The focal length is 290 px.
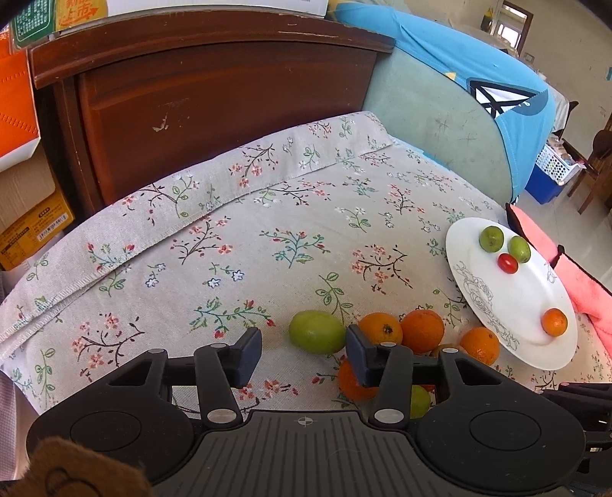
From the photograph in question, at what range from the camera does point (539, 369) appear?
7.49 inches

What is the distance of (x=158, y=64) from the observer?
0.508ft

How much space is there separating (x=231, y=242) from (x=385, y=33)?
17.75 inches

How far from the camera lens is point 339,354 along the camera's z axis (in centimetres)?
18.2

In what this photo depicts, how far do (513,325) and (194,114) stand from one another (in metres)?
0.356

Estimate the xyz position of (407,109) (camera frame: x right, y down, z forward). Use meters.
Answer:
(0.175, -0.271, 0.424)

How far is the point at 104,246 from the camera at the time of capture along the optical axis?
18.2 centimetres

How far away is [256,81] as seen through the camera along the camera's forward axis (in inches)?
9.55

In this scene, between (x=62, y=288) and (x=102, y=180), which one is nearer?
(x=62, y=288)

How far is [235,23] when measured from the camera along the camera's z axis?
163 millimetres

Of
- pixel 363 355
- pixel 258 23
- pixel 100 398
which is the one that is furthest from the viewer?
pixel 258 23

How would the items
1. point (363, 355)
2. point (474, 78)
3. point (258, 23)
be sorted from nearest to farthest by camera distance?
point (363, 355)
point (258, 23)
point (474, 78)

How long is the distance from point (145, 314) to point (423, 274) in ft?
0.747

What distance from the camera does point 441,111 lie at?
1.271ft

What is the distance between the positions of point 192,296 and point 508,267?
31.3cm

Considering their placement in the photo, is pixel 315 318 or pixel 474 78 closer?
pixel 315 318

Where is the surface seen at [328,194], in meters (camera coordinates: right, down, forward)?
(0.023, -0.075, 0.298)

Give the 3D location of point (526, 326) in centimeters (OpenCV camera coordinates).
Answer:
(22.1, 6.2, 22.0)

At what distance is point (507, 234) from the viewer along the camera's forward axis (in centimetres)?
30.7

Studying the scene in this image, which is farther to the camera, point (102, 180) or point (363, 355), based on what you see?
point (102, 180)

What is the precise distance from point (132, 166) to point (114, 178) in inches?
0.74

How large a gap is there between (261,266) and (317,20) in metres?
0.263

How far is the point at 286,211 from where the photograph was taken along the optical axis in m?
0.268
